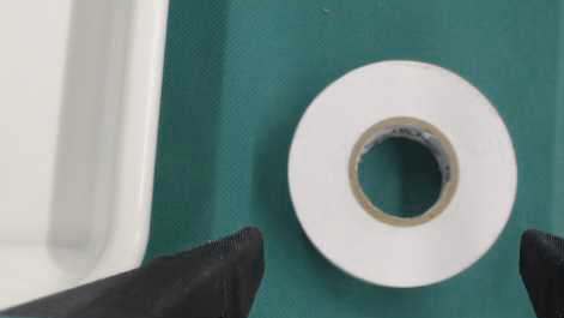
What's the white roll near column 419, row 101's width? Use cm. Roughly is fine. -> 8 cm
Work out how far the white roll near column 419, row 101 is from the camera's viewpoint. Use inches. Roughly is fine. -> 10 in
